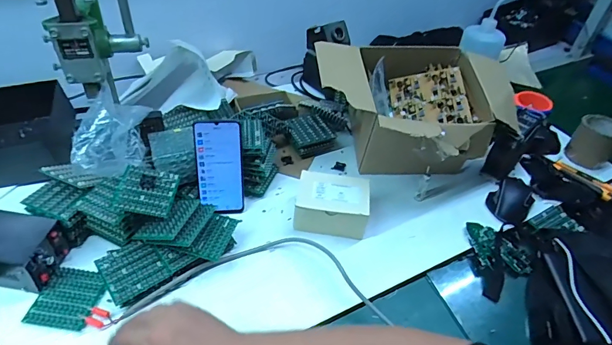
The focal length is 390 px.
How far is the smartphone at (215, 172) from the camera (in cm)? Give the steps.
Edge pixels: (217, 121), (222, 213)
True span across the line of sight ~ 15.6 cm
Span in pixels = sqrt((222 - 217)**2 + (213 - 121)**2) = 92 px
Depth = focal length * true span / span in pixels = 390 * 15.6 / 92 = 66.1 cm
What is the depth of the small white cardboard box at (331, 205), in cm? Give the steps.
Edge pixels: (295, 200), (370, 211)
True span across the line of sight ~ 12.9 cm
Span in pixels = sqrt((370 - 295)**2 + (211 - 200)**2) = 76 px
Depth = focal length * true span / span in pixels = 390 * 12.9 / 76 = 66.2 cm
